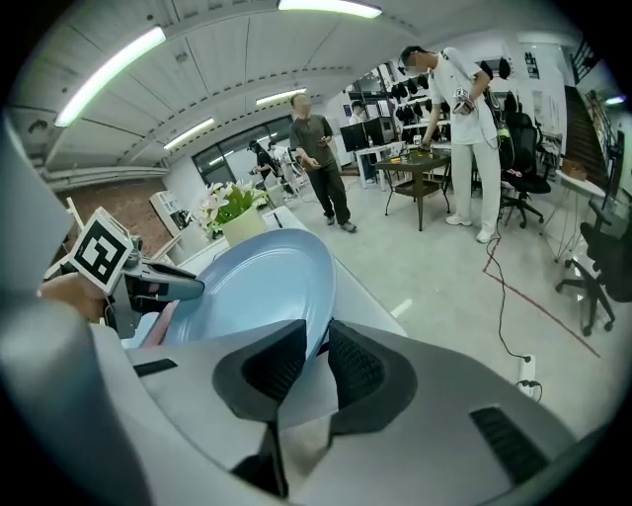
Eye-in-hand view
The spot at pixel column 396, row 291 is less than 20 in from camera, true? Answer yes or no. no
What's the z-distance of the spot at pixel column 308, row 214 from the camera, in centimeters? 271.6
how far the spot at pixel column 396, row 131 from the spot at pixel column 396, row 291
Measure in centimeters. 286.5
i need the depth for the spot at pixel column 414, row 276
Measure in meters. 0.995
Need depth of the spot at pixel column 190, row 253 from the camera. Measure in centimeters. 282.5
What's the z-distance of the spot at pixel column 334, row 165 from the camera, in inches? 60.0
